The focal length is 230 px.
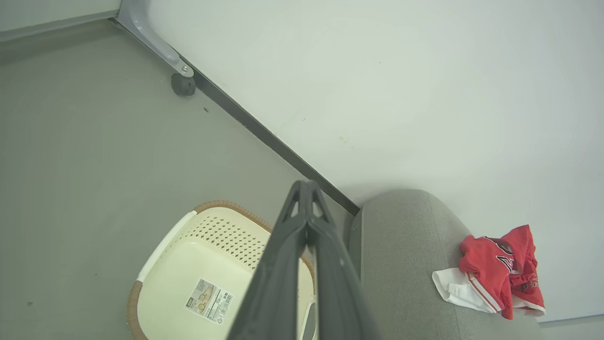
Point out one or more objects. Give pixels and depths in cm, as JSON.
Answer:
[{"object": "clothing", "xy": [495, 271], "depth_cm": 46.8}]

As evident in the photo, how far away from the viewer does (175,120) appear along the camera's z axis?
23.34 inches

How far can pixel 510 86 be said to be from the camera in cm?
52.6

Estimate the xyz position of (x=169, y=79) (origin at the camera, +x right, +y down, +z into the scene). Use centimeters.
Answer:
(-37.9, -28.7, 63.3)

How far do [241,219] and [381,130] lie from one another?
1.548ft

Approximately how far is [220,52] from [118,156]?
367mm

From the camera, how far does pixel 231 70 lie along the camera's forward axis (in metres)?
0.640

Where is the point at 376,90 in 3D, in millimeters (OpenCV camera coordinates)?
(190, -238, 601)

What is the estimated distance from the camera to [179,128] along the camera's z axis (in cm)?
59.1

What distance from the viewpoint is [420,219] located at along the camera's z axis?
0.643m

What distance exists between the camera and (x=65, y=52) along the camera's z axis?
18.34 inches

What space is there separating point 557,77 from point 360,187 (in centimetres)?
57.1

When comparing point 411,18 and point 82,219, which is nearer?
point 82,219

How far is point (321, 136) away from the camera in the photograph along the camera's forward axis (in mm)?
732

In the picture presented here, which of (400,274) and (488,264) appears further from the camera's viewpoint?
(400,274)

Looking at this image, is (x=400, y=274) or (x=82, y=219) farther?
(x=400, y=274)

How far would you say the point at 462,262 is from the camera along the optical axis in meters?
0.512

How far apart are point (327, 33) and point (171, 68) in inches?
17.42
